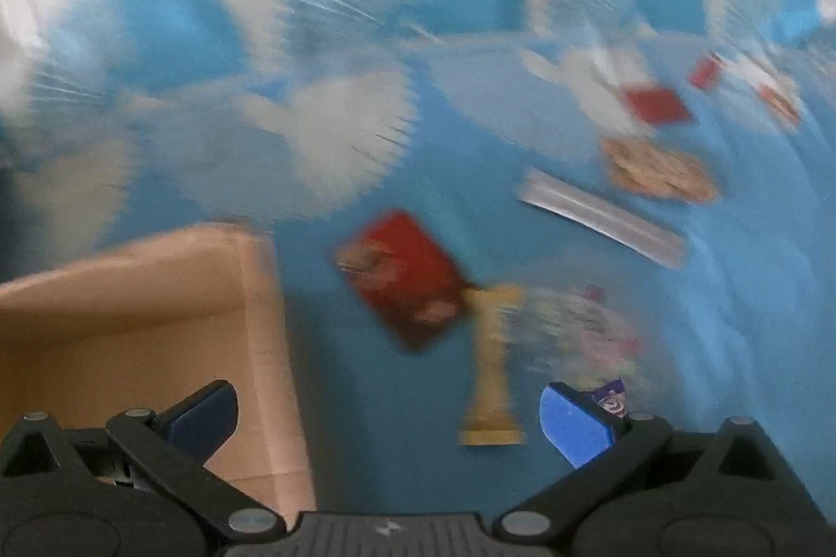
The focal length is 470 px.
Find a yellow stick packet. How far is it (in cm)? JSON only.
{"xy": [492, 362], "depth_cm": 33.9}
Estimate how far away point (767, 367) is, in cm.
30.9
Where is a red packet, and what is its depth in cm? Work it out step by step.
Pixel: (404, 277)
Endpoints: (369, 308), (442, 249)
Size in pixels = sqrt((442 - 369)**2 + (308 - 249)**2) = 94 px
Real size ~ 7.7 cm
Distance = focal length * real size / size in pixels = 470 * 7.7 / 94 = 38.5 cm
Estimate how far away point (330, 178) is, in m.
0.42
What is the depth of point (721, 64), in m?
0.47
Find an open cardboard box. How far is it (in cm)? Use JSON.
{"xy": [116, 330], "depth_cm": 32.1}
